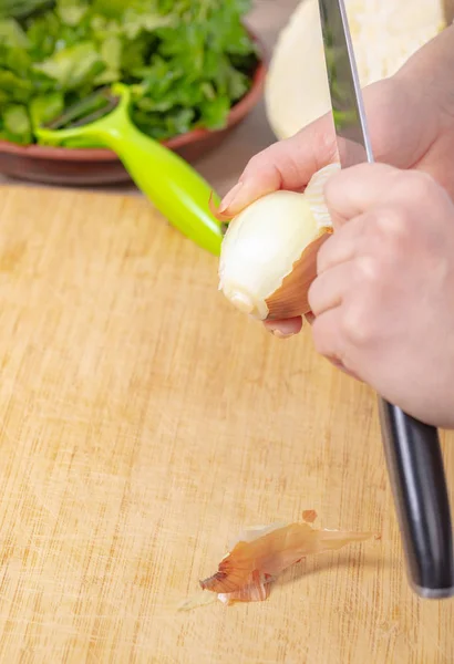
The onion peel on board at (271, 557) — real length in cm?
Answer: 7.5
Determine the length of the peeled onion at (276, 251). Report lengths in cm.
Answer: 7.2
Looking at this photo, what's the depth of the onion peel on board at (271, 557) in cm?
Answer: 56.4
